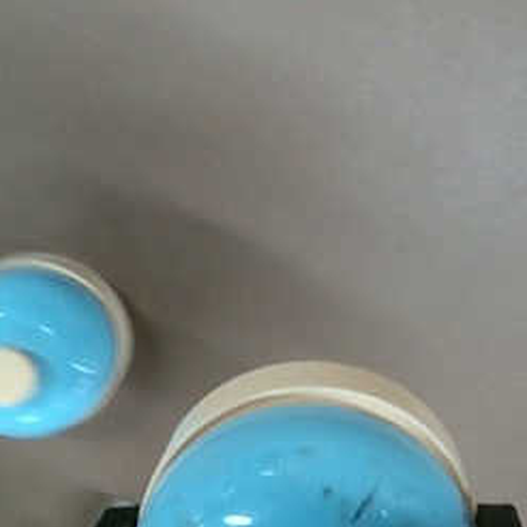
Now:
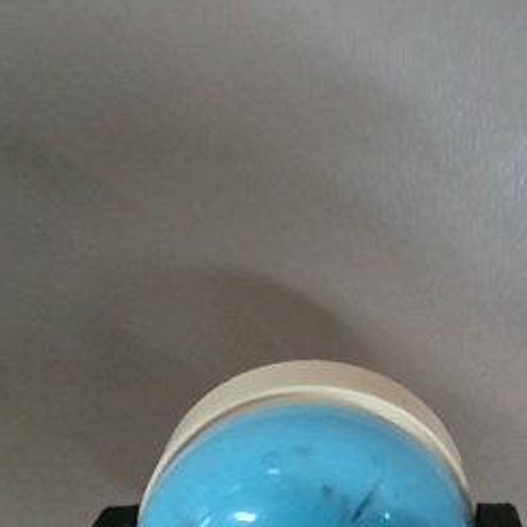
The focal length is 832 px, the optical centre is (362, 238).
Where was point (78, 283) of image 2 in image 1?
hidden
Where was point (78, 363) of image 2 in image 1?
hidden
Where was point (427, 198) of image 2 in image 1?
out of view
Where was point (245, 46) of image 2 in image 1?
[422, 220]
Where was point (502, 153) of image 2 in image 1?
out of view
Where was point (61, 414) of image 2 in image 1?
hidden
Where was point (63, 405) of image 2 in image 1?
hidden
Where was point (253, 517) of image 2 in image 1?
moved
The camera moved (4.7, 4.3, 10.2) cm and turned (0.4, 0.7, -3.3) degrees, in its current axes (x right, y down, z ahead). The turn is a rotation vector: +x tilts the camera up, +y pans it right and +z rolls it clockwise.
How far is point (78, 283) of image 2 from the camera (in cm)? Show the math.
Match in image 1: hidden, so can't triangulate
Depth by eye ≈ 20.7 cm
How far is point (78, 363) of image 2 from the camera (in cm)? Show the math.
Match in image 1: hidden, so can't triangulate
Depth by eye ≈ 21.0 cm
